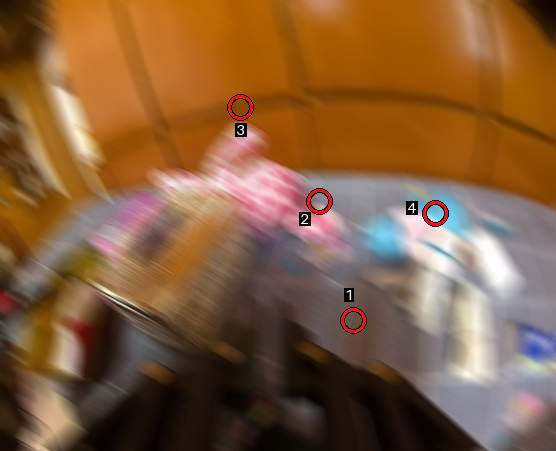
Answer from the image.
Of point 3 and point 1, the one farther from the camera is point 3.
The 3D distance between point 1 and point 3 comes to 44.1 cm.
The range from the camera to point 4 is 24.4 cm.
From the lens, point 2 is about 38.7 cm away.
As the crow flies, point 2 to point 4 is 19.6 cm.
